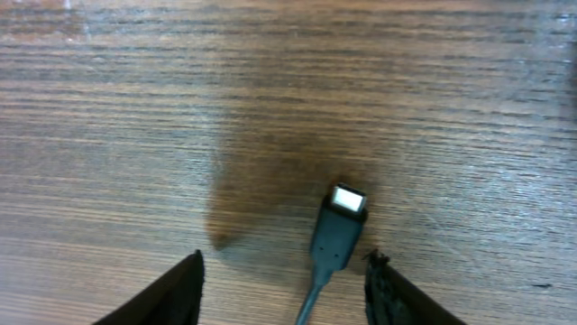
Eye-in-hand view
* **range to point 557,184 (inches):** 3
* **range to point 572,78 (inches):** 2
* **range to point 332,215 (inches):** 3
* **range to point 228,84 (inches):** 3
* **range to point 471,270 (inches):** 4
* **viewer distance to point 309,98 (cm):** 7
